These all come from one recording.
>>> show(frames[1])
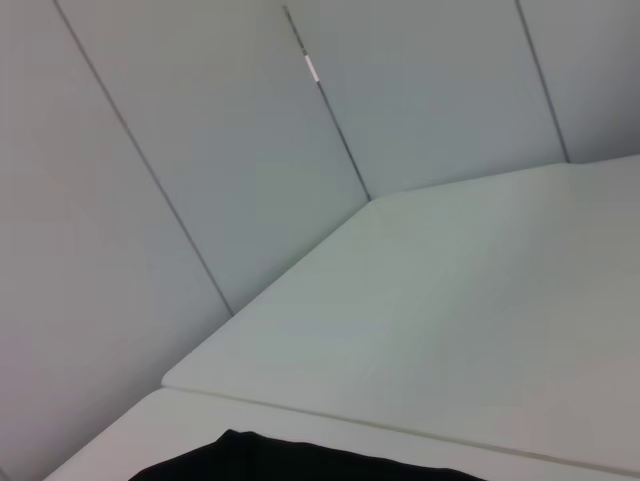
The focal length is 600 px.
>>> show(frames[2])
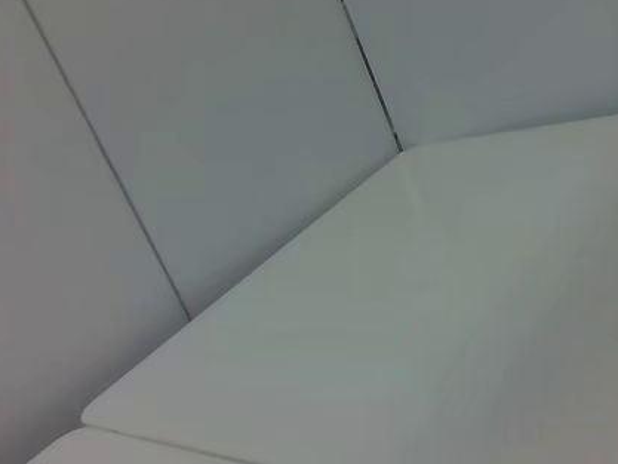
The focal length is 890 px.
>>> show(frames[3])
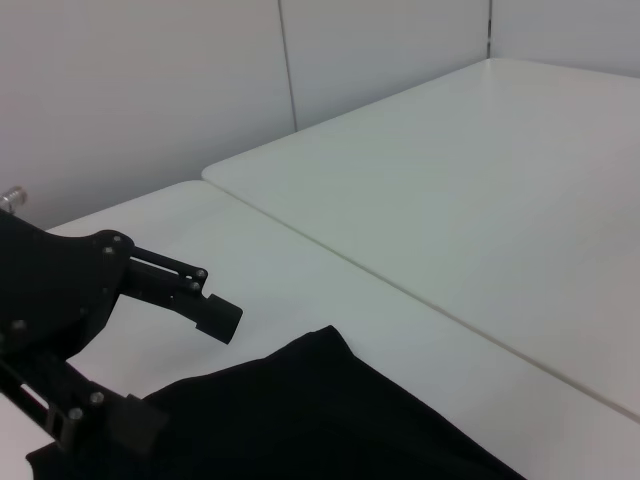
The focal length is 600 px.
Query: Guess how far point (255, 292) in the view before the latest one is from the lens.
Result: 97.1 cm.
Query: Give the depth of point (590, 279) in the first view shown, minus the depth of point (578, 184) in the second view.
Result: -23.9 cm.
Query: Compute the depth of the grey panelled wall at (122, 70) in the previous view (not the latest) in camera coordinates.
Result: 93.9 cm.
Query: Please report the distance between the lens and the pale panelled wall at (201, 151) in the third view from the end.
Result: 98.2 cm.
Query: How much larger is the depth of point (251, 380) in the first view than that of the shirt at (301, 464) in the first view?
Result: 20.2 cm.
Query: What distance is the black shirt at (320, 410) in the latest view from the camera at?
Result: 39.1 cm.
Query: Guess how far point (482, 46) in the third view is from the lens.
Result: 102.2 cm.
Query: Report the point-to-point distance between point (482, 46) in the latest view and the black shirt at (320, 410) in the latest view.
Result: 81.2 cm.
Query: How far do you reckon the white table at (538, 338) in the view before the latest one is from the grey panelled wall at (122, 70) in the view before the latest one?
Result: 52.2 cm.
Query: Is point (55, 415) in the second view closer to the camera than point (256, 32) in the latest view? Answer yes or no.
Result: No.
